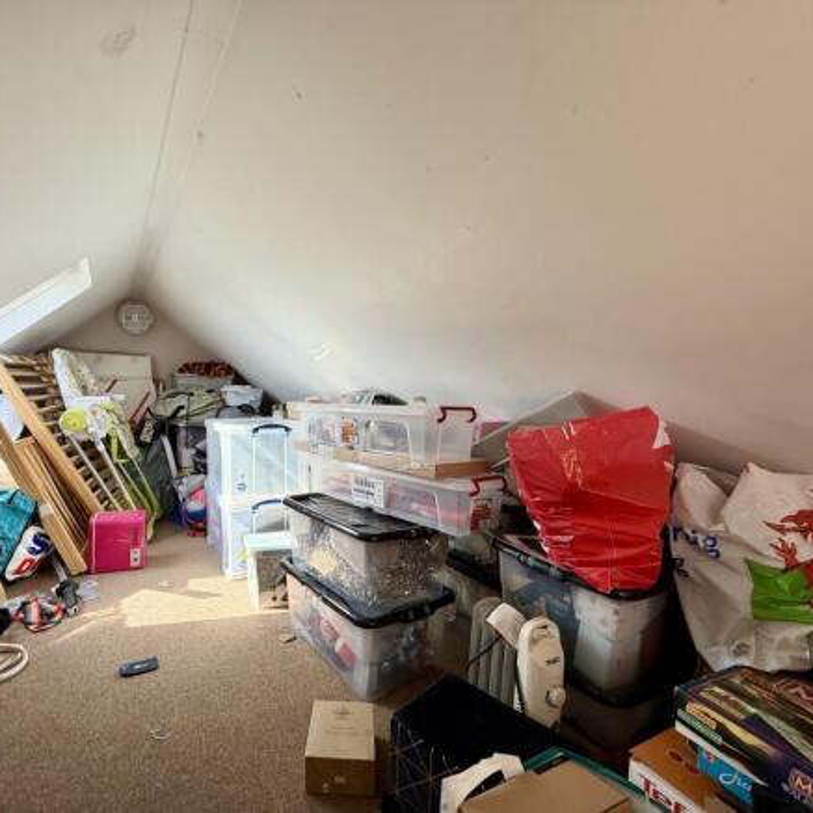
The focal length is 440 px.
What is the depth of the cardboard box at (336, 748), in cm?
118.1
